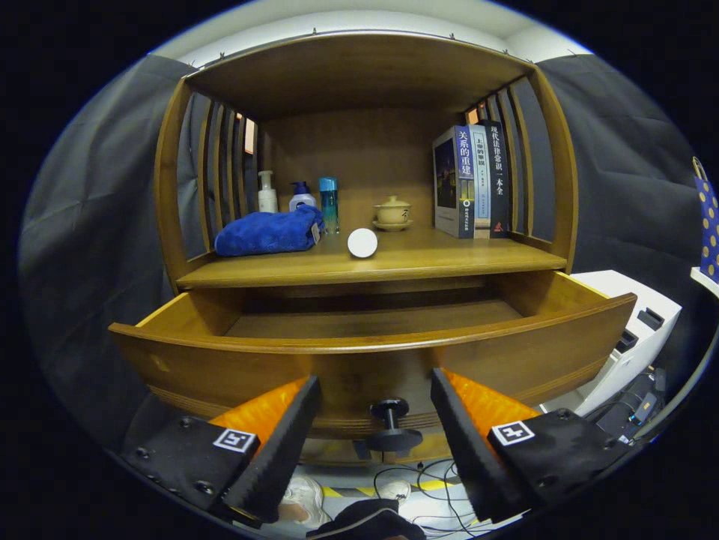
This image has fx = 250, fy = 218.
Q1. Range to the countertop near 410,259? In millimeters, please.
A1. Estimated at 291 mm.

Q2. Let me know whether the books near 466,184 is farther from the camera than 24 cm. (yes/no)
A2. yes

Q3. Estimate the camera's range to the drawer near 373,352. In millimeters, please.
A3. Close to 130 mm.

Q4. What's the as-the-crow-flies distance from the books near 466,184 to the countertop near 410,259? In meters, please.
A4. Roughly 0.222 m.

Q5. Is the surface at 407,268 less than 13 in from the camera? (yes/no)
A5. yes

